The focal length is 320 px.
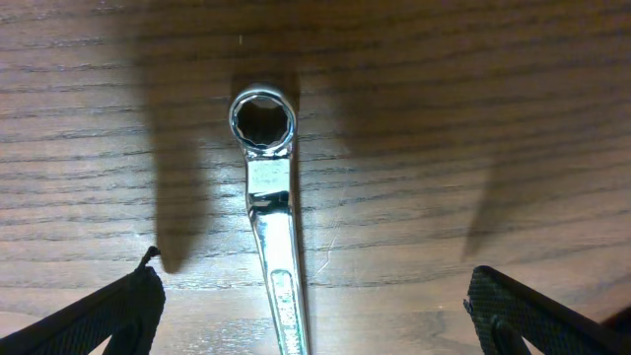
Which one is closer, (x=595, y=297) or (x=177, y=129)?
(x=177, y=129)

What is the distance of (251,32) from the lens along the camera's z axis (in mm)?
70

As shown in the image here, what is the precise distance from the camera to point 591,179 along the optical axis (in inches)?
3.58

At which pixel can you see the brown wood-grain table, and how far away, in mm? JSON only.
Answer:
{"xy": [445, 148], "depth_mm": 85}

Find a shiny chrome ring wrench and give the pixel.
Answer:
(268, 197)

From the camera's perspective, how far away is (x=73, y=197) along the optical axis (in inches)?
3.51

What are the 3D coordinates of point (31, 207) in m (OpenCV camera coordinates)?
(-0.080, 0.009, 0.090)

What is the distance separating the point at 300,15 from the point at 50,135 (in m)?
0.07

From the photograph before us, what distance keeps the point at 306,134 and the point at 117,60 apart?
0.152ft

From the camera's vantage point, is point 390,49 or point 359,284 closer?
point 390,49

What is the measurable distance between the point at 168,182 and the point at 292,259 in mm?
40

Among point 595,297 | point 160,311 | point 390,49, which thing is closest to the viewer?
point 390,49

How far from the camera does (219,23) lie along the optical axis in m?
0.07

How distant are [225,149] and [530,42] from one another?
0.08m

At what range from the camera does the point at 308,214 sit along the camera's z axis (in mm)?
94

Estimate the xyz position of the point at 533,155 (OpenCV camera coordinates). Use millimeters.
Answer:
(60, -6, 87)

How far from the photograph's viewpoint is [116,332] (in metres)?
0.08

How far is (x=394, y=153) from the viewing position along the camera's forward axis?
0.280 feet

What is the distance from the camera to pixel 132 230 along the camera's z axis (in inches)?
3.74
